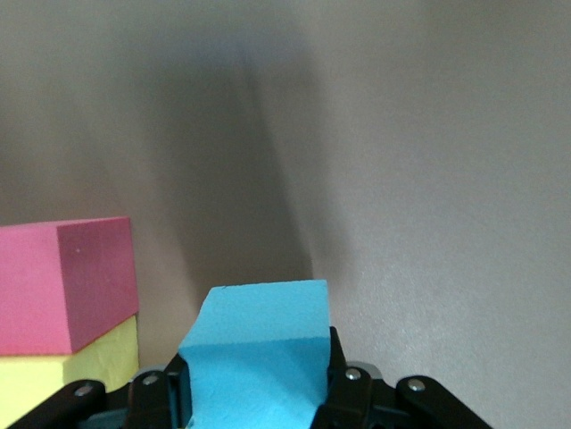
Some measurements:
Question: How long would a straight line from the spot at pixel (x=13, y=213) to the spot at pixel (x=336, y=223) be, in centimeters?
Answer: Roughly 20.5 centimeters.

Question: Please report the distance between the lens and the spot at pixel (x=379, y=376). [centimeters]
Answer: Roughly 18.1 centimeters.

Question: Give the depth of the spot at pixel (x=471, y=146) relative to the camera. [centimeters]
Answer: Roughly 18.9 centimeters.

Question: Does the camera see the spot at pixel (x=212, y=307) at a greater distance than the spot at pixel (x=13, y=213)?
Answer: No.

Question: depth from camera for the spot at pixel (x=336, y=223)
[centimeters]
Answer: Roughly 19.9 centimeters.

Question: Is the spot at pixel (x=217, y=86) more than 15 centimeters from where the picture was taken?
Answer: Yes.

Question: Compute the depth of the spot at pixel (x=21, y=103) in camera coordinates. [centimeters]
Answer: Roughly 21.5 centimeters.

